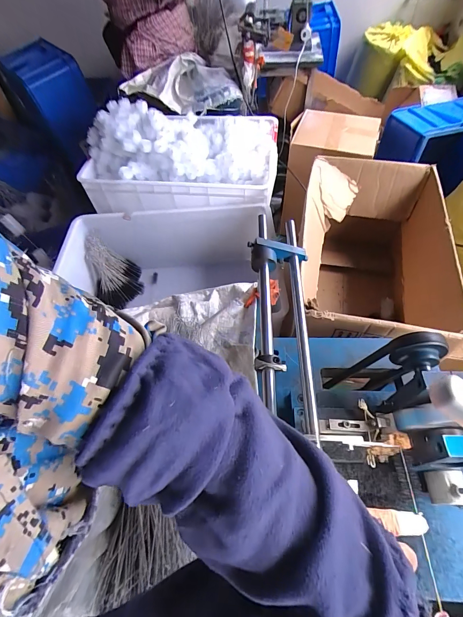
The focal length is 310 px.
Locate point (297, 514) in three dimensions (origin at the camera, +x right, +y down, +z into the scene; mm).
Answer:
(39, 122, 181)

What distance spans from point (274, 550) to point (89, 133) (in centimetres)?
121.1

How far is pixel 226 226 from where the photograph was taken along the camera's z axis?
39.26 inches

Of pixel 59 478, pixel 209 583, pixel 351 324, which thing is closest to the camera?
pixel 59 478

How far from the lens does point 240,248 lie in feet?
3.52

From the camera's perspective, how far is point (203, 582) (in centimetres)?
24.1

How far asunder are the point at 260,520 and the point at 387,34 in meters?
2.40

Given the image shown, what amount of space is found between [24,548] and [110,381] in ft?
0.37

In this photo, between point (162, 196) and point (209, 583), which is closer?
point (209, 583)

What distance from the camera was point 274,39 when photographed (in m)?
1.07

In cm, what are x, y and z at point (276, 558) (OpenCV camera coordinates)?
(2.6, 14.3, 17.5)

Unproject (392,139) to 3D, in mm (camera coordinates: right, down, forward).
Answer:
(615, -645, 1172)

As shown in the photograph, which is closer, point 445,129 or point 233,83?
point 445,129

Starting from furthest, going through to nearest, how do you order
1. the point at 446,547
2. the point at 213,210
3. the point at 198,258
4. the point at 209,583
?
1. the point at 198,258
2. the point at 213,210
3. the point at 446,547
4. the point at 209,583

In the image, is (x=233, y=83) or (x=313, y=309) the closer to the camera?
(x=313, y=309)

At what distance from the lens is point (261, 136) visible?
3.322 feet

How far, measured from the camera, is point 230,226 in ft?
3.27

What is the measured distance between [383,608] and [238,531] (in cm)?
8.8

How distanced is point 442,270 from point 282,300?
1.143 feet

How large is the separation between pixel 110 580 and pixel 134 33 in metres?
1.62

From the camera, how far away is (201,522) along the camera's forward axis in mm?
186

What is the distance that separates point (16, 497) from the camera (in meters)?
0.18

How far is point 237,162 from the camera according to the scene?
1005 mm
